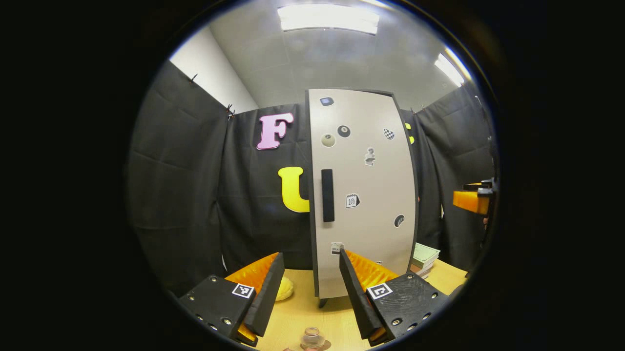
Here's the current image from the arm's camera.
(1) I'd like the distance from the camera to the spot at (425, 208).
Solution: around 85.9 centimeters
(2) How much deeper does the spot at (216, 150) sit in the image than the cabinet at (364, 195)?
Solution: around 64.9 centimeters
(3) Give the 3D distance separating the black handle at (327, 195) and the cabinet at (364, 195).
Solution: around 13.2 centimeters
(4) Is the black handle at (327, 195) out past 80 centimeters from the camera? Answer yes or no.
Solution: no
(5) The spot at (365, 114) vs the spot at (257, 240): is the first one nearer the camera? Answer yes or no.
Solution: yes
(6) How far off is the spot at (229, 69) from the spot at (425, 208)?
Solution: around 334.1 centimeters
